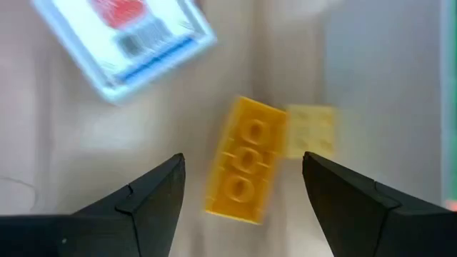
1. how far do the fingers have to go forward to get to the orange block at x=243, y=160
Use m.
0.015 metres
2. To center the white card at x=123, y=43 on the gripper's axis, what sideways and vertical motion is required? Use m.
left 0.061 metres / up 0.055 metres
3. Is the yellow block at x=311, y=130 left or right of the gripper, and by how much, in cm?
right 3.9 centimetres
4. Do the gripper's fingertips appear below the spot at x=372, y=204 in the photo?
no
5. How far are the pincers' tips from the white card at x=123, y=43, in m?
0.085 metres
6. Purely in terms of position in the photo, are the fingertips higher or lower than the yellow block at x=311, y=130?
lower
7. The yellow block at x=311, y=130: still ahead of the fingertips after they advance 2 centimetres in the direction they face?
yes
